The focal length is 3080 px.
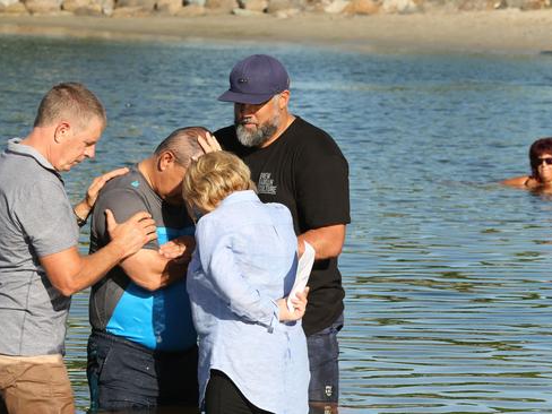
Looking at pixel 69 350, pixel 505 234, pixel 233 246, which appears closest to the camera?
pixel 233 246

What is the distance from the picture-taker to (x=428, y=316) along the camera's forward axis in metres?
19.7

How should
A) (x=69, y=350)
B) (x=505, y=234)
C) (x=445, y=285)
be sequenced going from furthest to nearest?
(x=505, y=234) → (x=445, y=285) → (x=69, y=350)

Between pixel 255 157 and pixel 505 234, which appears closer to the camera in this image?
pixel 255 157

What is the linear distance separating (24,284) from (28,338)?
7.4 inches

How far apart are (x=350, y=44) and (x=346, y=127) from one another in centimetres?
3631

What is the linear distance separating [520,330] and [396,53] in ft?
185

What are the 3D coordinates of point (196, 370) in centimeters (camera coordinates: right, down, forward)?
(-31, 64, 1198)

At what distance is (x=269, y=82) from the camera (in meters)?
11.8

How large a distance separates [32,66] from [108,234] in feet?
176

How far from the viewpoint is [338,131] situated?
139ft

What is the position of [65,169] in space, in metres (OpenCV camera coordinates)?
(-0.74, -0.13, 10.73)

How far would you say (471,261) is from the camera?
77.6 feet

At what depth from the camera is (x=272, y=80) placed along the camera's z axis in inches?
465

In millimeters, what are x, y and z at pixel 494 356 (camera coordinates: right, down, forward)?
(1256, 860, 17664)

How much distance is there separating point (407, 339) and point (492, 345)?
519 mm

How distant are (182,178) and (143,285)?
0.43 m

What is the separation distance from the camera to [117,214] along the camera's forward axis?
11.3m

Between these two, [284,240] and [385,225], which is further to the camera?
[385,225]

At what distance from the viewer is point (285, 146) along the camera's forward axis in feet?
39.3

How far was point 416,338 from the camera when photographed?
18412 millimetres

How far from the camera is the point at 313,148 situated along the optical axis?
11.8 meters

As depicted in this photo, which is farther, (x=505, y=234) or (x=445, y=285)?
(x=505, y=234)
